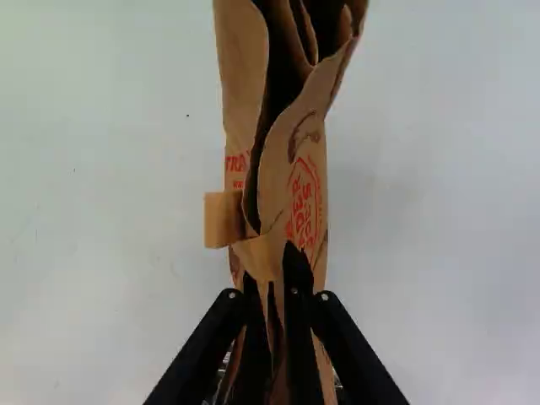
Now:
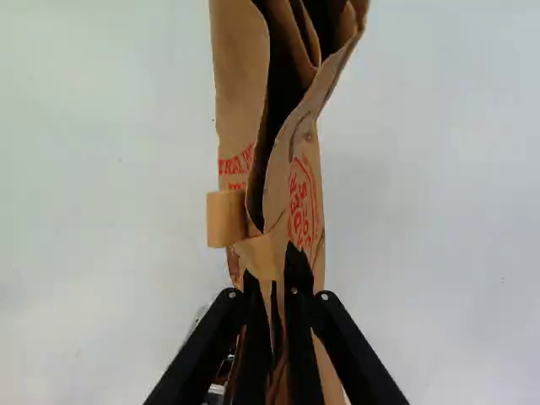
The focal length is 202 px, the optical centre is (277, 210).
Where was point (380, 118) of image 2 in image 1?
[405, 109]
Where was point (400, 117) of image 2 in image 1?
[431, 108]
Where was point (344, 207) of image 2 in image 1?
[357, 223]
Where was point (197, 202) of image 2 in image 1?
[174, 219]
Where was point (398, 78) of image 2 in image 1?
[431, 55]
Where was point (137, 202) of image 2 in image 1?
[101, 220]
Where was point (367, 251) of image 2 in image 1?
[384, 274]
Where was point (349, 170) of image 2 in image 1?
[364, 176]
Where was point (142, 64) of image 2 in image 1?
[93, 43]
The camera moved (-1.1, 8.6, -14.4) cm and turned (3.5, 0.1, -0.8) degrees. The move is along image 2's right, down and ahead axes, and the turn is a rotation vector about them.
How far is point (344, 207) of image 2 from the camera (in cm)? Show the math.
Same point in image 1: (357, 223)
Lens distortion: small
Without the rotation = (357, 223) rotated by (-3.5, -0.1, 0.8) degrees = (357, 237)
Parallax in y = 237 − 207 = 30 px
Pixels from centre = 237 − 210 = 27 px
Depth = (focal length × move down − pixels from centre × move ahead) ÷ parallax = (202 × 8.6 − 27 × (-14.4)) ÷ 30 = (1737.2 − (-388.8)) ÷ 30 = 2126 ÷ 30 = 70.9 cm
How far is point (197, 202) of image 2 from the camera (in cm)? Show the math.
Same point in image 1: (174, 219)
Lens distortion: small
Without the rotation = (174, 219) rotated by (-3.5, -0.1, 0.8) degrees = (173, 230)
Parallax in y = 230 − 202 = 28 px
Pixels from centre = 230 − 210 = 20 px
Depth = (focal length × move down − pixels from centre × move ahead) ÷ parallax = (202 × 8.6 − 20 × (-14.4)) ÷ 28 = (1737.2 − (-288)) ÷ 28 = 2025.2 ÷ 28 = 72.3 cm
